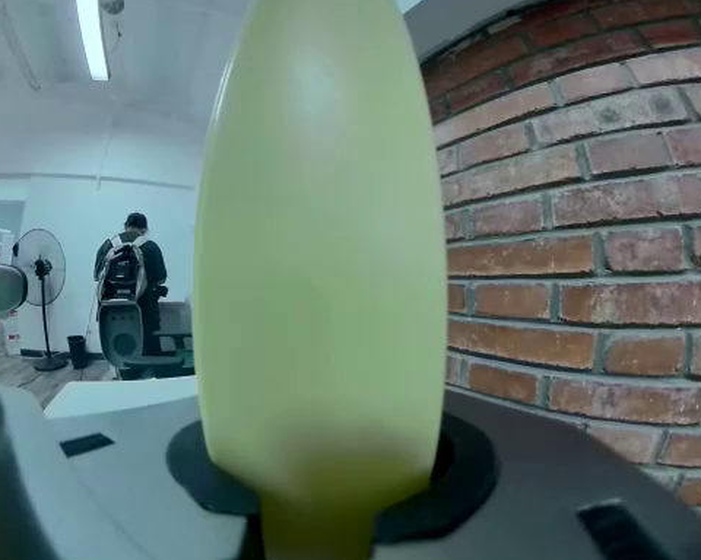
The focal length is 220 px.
Along the viewing direction, how far away is the spot at pixel (x=142, y=156)? Round it. 177 cm.
Estimate how far the spot at pixel (x=526, y=305) lies from the spot at pixel (x=504, y=155) in the physical scene. Round it. 22 cm.
the depth at the spot at pixel (x=513, y=403)? Round it. 26 cm.
How far is the spot at pixel (x=526, y=305) from me, looking through this camera? Round it. 26 cm.
How far apart, point to point, are the spot at pixel (x=475, y=397) and the spot at pixel (x=142, y=156)? Round it. 348 cm.
So how far away from us is the spot at pixel (x=504, y=155) in this picture? Round it. 27 cm.
Of the two, the spot at pixel (x=523, y=258) and the spot at pixel (x=475, y=397), which one is farther back? The spot at pixel (x=475, y=397).
